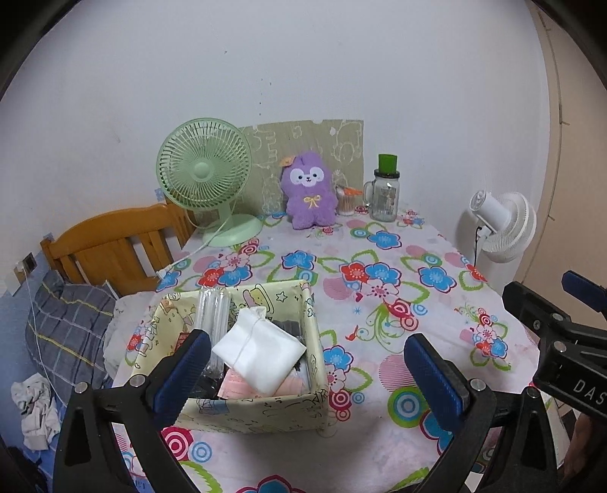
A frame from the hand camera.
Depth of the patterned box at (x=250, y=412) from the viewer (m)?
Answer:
0.165
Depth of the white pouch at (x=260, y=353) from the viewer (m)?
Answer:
0.233
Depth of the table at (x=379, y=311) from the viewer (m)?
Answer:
0.360
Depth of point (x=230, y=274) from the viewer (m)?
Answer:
0.477
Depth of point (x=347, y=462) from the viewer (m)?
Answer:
0.179
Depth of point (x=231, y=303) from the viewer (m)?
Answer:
0.288
